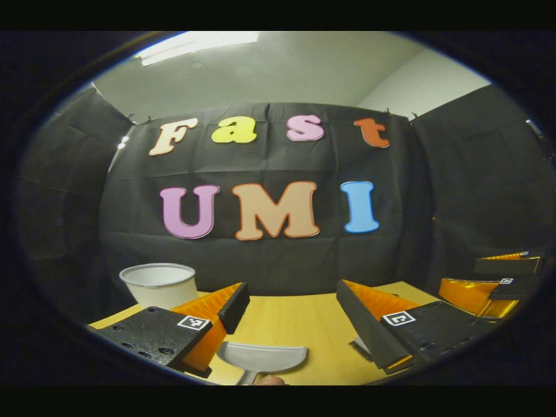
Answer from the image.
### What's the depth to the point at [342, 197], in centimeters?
65.8 centimetres

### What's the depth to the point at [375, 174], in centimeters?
66.9 centimetres

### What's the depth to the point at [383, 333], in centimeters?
5.7 centimetres

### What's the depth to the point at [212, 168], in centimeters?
67.6 centimetres

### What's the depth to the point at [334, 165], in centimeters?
66.9 centimetres

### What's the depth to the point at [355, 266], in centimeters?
65.1 centimetres

